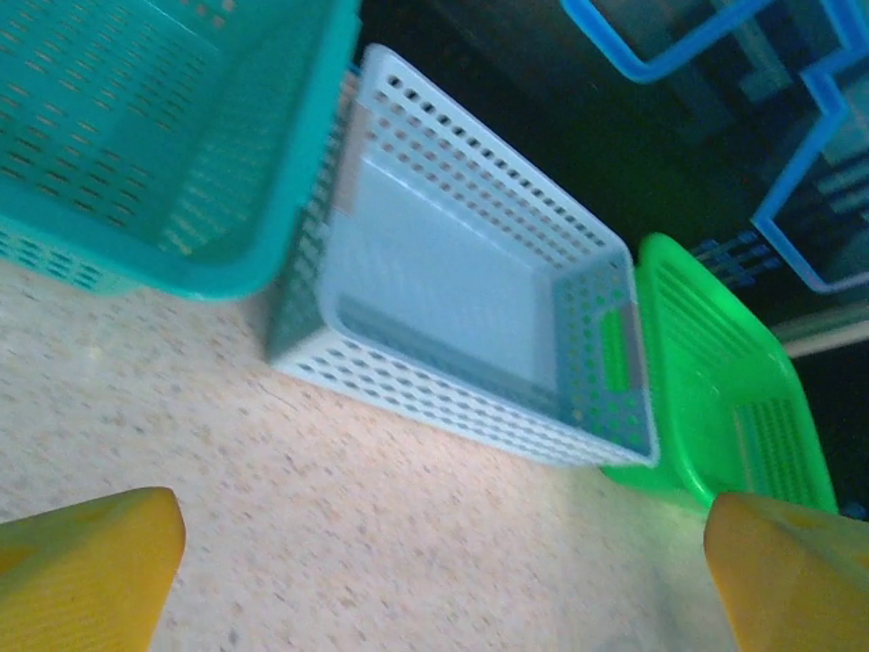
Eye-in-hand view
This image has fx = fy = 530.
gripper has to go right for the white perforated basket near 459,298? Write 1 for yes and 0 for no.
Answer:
1
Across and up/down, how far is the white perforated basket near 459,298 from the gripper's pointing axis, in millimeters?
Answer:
13 right; 102 down
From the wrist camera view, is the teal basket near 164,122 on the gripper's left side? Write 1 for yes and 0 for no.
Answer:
1
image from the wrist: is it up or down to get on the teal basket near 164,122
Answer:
up
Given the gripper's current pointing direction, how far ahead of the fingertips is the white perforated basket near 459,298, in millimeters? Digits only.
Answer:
324
